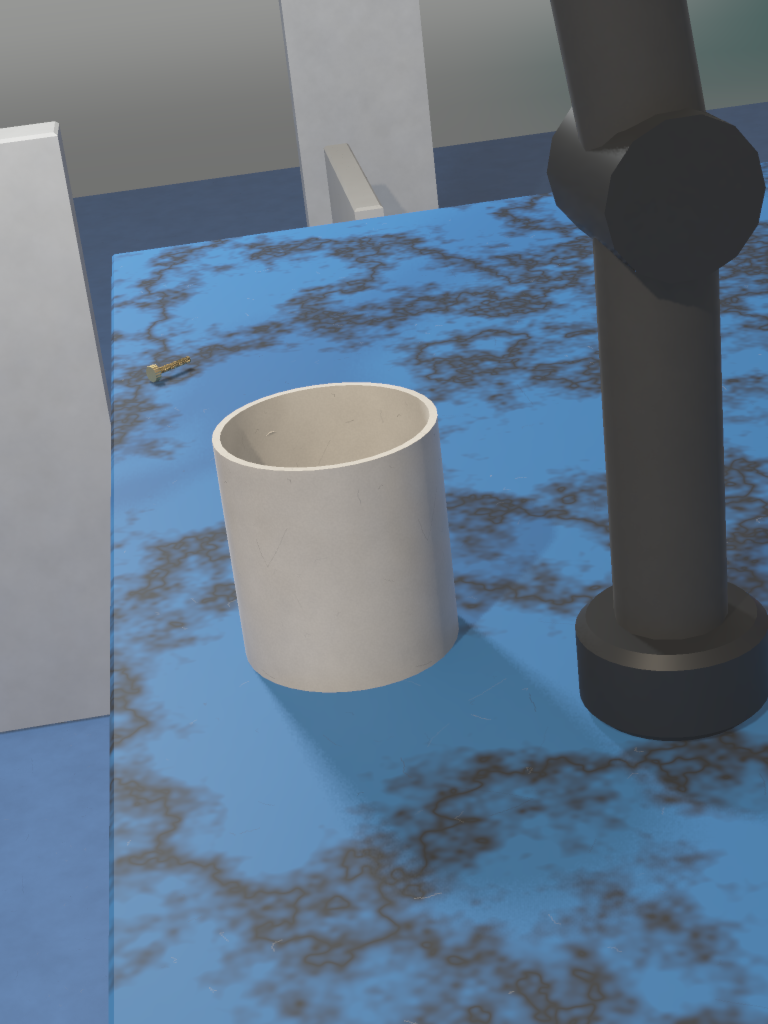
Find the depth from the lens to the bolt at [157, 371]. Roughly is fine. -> The bolt at [157, 371] lies at roughly 101 cm from the camera.
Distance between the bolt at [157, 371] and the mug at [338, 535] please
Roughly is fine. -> The estimated distance from the mug at [338, 535] to the bolt at [157, 371] is 39 cm.
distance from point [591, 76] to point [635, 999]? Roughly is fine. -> The segment joining point [591, 76] and point [635, 999] has a length of 27 cm.
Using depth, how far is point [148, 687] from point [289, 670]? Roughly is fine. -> The segment joining point [148, 687] and point [289, 670] has a length of 6 cm.
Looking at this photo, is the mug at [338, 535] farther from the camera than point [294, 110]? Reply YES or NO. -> NO
